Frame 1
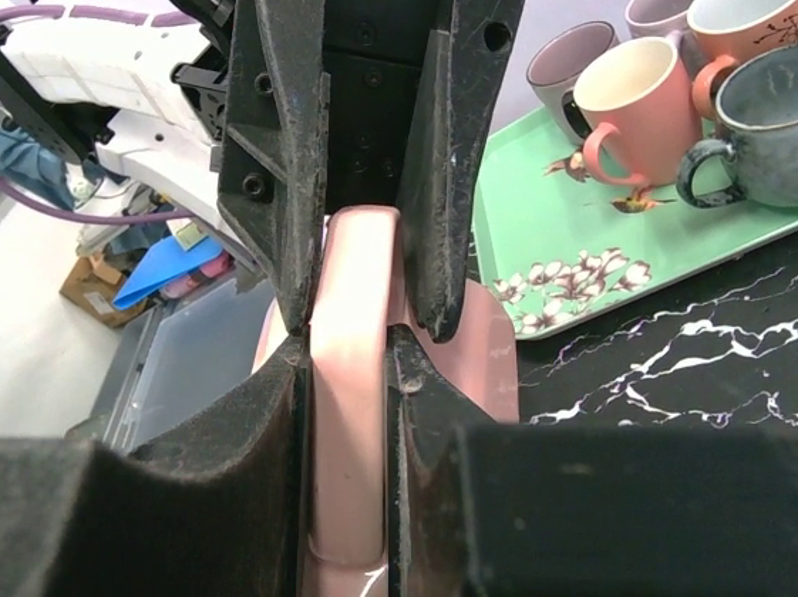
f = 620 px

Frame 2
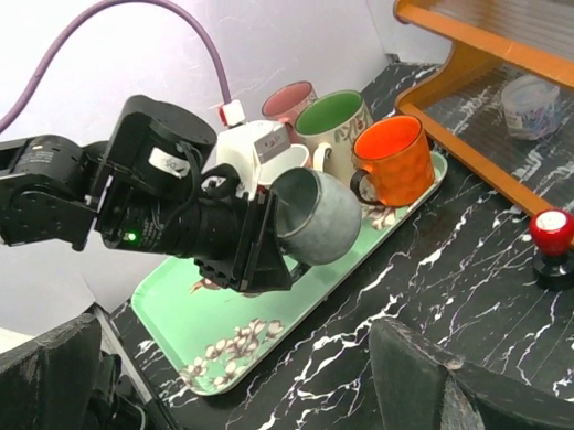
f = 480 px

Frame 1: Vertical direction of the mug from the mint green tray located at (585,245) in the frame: up
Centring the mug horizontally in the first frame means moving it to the left.
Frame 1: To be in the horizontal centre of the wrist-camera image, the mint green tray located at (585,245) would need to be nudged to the left.
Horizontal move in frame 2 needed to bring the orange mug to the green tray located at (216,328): left.
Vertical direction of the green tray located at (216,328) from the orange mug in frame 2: down
